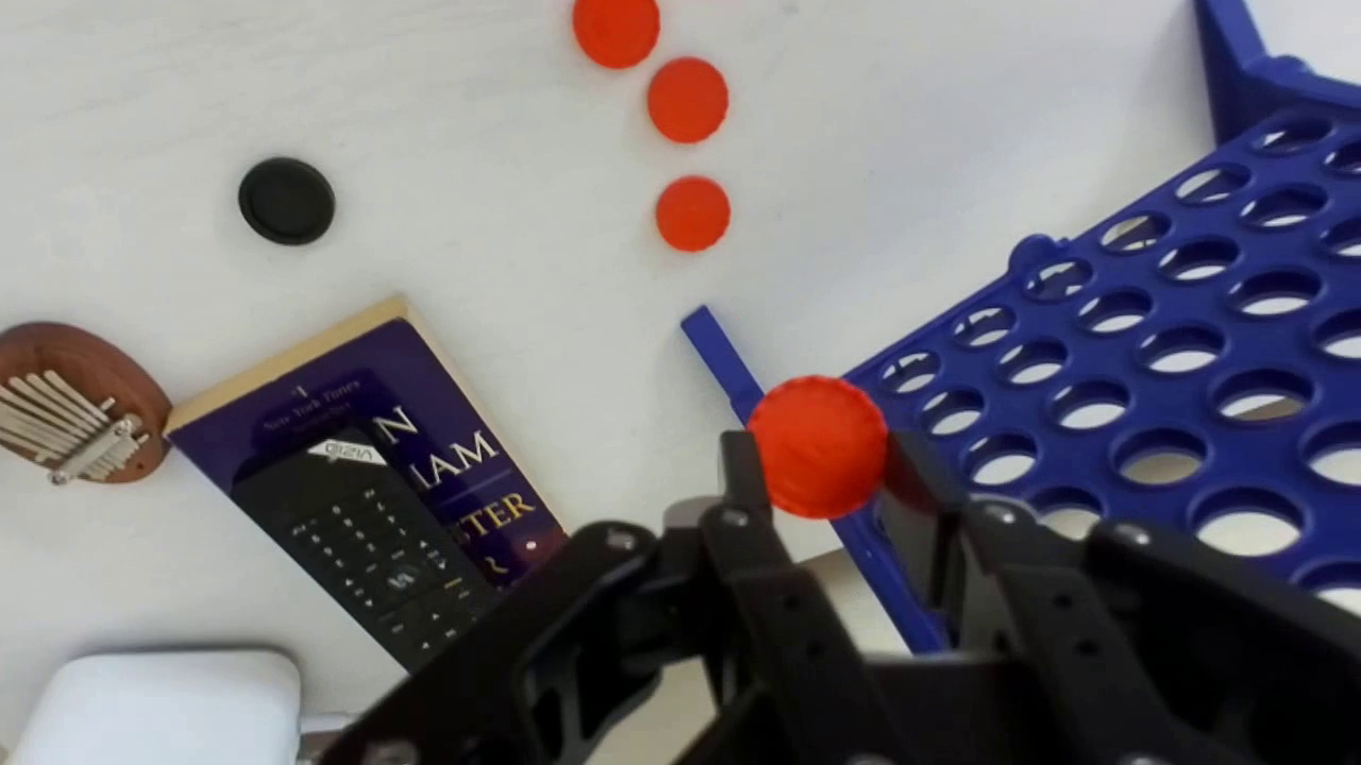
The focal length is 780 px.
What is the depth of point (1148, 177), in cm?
37.3
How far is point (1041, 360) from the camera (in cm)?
28.5
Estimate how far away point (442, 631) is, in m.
0.328
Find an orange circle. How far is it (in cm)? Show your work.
Position in the image: (818, 446)
Opposite edges: (802, 377), (844, 515)
Apparent span = √((844 - 802)² + (515 - 377)²) = 144 px
Physical span ≈ 3.1 cm
Distance = focal length · physical span / apparent span = 780 · 3.1 / 144 = 16.8 cm
